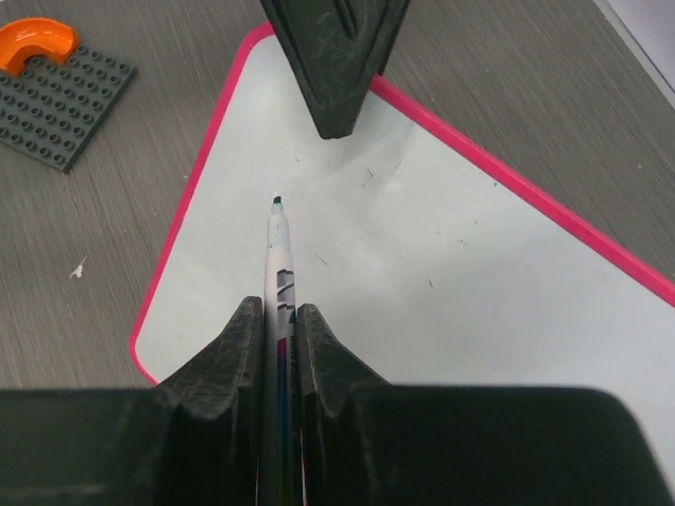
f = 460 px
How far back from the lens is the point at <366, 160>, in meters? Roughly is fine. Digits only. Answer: 0.20
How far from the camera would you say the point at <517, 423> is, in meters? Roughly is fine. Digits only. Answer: 0.03
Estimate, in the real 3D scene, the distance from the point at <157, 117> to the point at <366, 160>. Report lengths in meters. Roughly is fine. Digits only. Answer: 0.31
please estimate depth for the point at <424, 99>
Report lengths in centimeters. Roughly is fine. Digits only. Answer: 47
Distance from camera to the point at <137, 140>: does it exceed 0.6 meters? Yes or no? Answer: No.
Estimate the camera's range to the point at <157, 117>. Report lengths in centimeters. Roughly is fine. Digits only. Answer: 43
